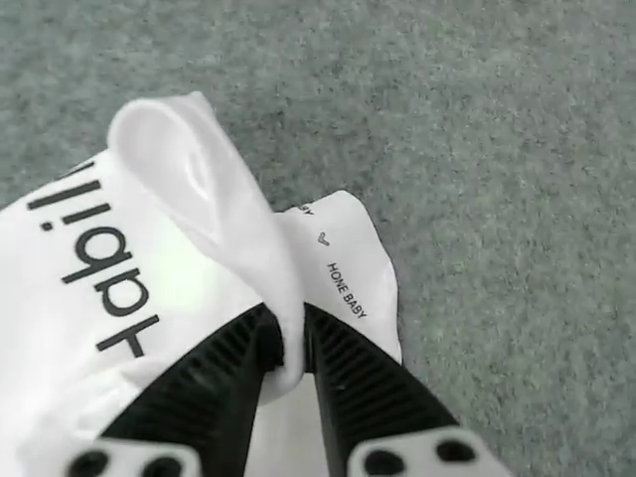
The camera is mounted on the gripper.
which farther the spot at pixel (585,71) vs the spot at pixel (112,454) = spot at pixel (585,71)
depth to the spot at pixel (383,17) (m) = 0.242
the spot at pixel (354,205) → the spot at pixel (112,454) length (m) = 0.145
the spot at pixel (354,205) camera distance (m) = 0.200
depth of the spot at pixel (72,65) (m) = 0.183
the spot at pixel (19,20) range from camera (m) = 0.181
depth of the spot at pixel (635,311) (m) = 0.246
